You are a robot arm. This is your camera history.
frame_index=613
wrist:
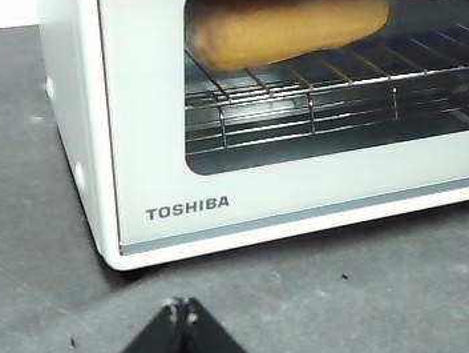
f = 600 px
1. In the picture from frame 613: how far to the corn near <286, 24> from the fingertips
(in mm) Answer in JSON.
{"result_mm": 200}
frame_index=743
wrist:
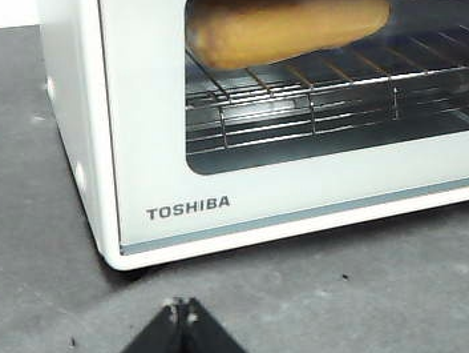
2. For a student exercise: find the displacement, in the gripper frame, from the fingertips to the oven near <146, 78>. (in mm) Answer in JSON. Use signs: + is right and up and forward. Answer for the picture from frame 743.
{"right_mm": -16, "up_mm": 30, "forward_mm": 146}
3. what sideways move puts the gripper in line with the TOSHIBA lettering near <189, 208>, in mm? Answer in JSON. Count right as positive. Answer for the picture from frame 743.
{"right_mm": 2}
